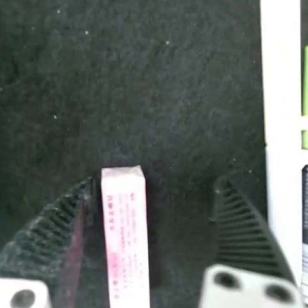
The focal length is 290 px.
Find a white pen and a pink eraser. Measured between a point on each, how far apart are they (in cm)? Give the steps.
White pen: at (280, 83), depth ~ 11.0 cm
Pink eraser: at (124, 237), depth ~ 11.5 cm
Difference across the image ~ 8.4 cm
Depth difference = 11.5 - 11.0 = 0.5 cm
Total distance = sqrt(difference across the image**2 + depth difference**2) = sqrt(8.4**2 + 0.5**2) = 8.4 cm
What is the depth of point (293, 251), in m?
0.119
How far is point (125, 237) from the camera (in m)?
0.115
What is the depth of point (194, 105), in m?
0.115
